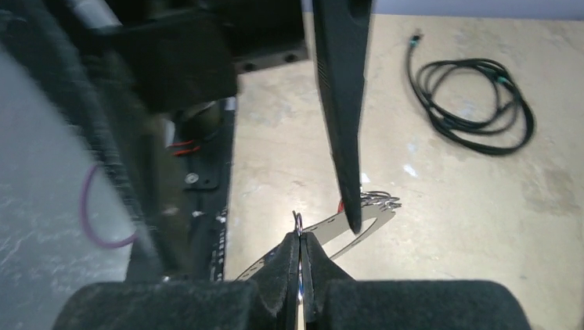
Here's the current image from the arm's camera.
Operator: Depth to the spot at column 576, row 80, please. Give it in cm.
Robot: 56.1
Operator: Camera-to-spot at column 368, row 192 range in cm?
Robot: 45.4
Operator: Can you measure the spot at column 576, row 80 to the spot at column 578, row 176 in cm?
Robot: 19.6
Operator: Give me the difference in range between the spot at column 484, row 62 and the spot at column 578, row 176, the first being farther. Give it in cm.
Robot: 8.2
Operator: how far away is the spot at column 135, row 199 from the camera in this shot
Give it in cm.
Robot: 11.6
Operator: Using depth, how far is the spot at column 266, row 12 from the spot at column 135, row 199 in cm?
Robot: 8.5
